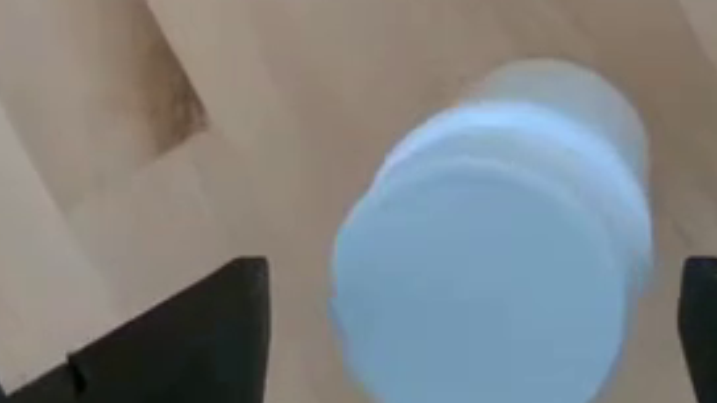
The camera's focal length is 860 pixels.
From where this photo was taken, how far away is the pill bottle at (496, 280)? Measure in mm. No need to be exact. 94 mm
The surface at (349, 133) — depth? Measure in mm. No need to be exact. 171 mm
Could you tell me how far apart the surface at (83, 201) and the pill bottle at (496, 280) really are? Measure in mm. No need to be exact. 128 mm
Depth reading at the surface at (83, 201)? Measure in mm. No need to be exact. 196 mm
How much distance lies between the surface at (467, 169) and the surface at (27, 19), point to point? Measure in mm. No need to be exact. 132 mm
Distance of the surface at (27, 19) from the lens? Measure in mm. No need to be exact. 188 mm
Would you say the surface at (296, 309) lies more than 90 mm from where the camera is? True or false? true
